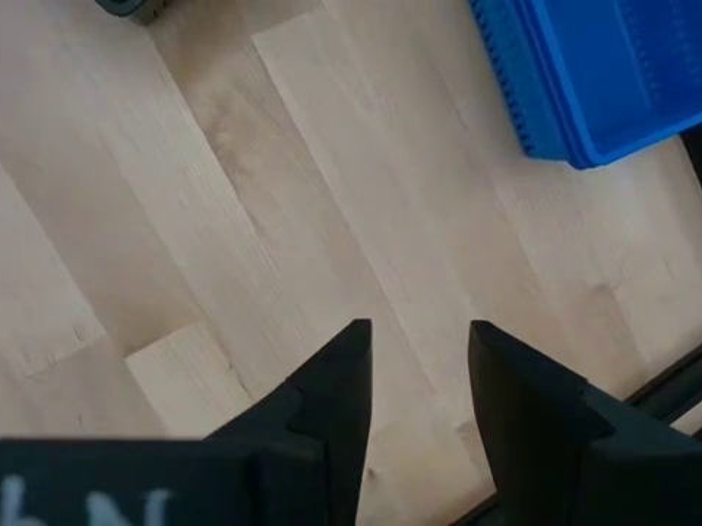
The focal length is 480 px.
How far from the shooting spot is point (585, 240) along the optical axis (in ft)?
1.00

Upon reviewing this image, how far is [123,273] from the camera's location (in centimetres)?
25.2

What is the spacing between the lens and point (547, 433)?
0.217 feet

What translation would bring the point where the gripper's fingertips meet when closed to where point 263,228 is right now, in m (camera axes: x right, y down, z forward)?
(-0.064, -0.038, 0.157)

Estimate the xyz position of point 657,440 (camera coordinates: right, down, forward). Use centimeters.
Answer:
(3.7, 2.2, 5.5)

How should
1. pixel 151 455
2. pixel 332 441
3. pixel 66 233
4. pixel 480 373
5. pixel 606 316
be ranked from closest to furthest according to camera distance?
pixel 151 455
pixel 332 441
pixel 480 373
pixel 66 233
pixel 606 316

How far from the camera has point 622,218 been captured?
30.9cm

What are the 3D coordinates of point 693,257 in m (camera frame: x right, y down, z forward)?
(0.242, -0.004, 0.320)

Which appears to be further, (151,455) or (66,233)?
(66,233)

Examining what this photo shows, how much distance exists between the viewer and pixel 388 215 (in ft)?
0.92

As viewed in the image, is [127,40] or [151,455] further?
[127,40]

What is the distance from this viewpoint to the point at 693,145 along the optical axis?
313mm

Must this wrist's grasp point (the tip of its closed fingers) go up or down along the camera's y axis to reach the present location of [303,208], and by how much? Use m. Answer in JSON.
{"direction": "up", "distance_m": 0.050}

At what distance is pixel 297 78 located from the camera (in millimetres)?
268

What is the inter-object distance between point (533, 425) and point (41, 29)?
28.7 centimetres

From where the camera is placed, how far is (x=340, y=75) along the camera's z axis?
0.894 feet

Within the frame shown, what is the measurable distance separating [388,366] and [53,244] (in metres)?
0.19

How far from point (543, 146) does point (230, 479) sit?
27.7cm

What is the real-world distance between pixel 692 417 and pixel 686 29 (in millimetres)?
253

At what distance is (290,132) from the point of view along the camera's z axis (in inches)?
10.54

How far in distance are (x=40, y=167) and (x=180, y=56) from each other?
9.1 cm

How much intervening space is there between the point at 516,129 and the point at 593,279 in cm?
11.2

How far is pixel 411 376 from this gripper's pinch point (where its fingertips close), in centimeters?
18.2

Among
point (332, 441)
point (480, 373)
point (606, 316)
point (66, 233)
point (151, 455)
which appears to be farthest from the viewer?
point (606, 316)

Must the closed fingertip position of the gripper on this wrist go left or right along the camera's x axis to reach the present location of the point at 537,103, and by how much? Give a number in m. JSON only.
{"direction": "right", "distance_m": 0.087}

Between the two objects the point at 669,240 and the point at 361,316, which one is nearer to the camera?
the point at 361,316

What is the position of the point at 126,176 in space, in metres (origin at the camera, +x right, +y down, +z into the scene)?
(-0.116, -0.045, 0.251)
